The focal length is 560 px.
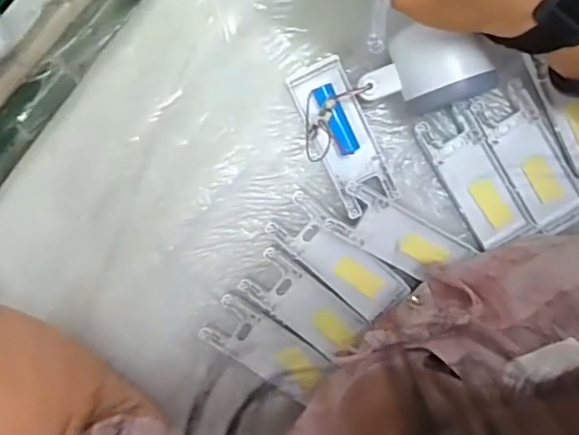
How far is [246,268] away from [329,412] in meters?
0.117

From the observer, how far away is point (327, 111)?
366 mm

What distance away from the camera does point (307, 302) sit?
1.355ft

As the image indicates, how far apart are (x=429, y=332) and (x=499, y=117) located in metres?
0.159

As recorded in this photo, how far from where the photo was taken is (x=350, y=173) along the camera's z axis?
39.5cm

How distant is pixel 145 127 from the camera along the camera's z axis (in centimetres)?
39.9

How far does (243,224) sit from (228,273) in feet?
0.126

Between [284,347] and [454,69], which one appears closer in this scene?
[454,69]

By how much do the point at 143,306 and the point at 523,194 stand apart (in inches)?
11.22

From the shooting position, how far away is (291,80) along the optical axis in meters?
0.385

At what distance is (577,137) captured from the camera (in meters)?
0.390

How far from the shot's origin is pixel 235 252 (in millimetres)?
414

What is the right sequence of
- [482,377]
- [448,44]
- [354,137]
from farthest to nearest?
[354,137], [448,44], [482,377]

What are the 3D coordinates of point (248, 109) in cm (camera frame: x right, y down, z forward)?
(-2.9, -7.6, 39.5)

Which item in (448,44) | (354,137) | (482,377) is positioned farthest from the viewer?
(354,137)

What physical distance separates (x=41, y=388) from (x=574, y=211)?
0.376 metres

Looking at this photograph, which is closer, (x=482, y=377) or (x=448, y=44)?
(x=482, y=377)

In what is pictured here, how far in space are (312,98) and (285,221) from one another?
0.088 metres

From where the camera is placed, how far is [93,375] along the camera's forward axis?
39.0 cm

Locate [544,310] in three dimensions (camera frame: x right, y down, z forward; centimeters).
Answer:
(14.2, 5.2, 31.5)

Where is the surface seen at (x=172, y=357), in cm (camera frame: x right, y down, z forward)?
(-8.6, 10.3, 41.7)

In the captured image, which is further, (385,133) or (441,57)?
(385,133)

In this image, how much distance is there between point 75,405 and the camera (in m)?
0.375
